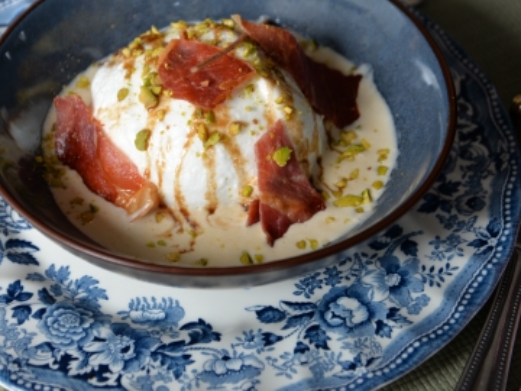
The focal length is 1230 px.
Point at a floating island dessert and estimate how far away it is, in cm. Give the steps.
Position in the image: (219, 146)
Opposite edges: (45, 152), (395, 138)
Span in pixels = sqrt((395 - 45)^2 + (152 - 138)^2) = 350 px
True span ≈ 12.1 cm
Distance = focal length * true span / span in pixels = 1230 * 12.1 / 350 = 42.5 cm
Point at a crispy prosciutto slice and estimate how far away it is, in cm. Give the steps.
Position in the image: (100, 160)
Opposite edges: (54, 100), (145, 213)
Span in pixels = sqrt((145 - 54)^2 + (213 - 100)^2) = 145 px
True span ≈ 5.1 cm
Distance = focal length * true span / span in pixels = 1230 * 5.1 / 145 = 43.3 cm
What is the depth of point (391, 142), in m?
0.438
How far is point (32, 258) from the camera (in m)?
0.401
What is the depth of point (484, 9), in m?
0.506
